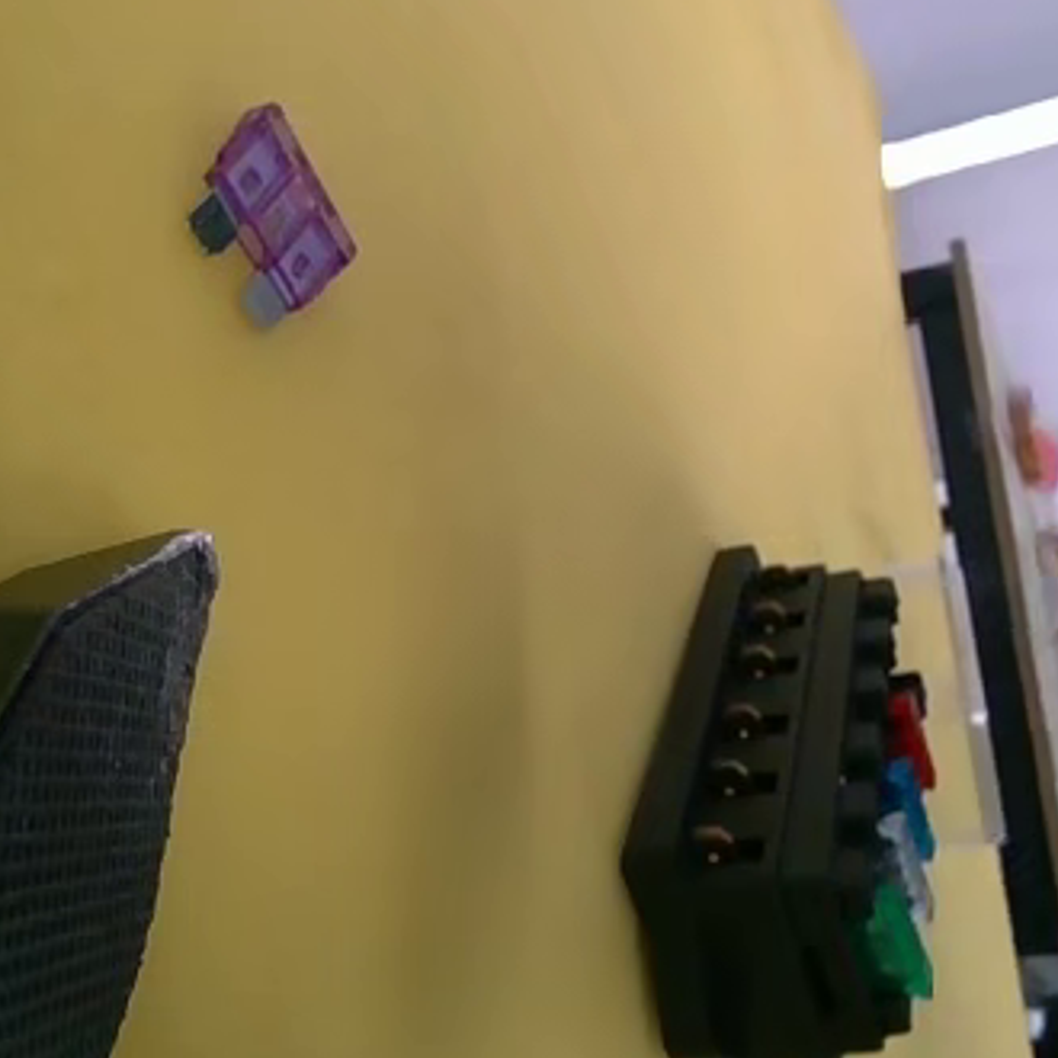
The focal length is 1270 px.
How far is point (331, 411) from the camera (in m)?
0.131
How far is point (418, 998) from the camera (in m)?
0.124
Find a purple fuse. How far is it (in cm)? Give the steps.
Location: (270, 203)
Edge pixels: (225, 148), (309, 302)
Apparent size = √((309 - 225)² + (302 - 148)²) = 175 px
Actual size ≈ 1.7 cm
Distance = focal length × actual size / apparent size = 1270 × 1.7 / 175 = 12.3 cm
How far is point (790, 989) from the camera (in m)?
0.176
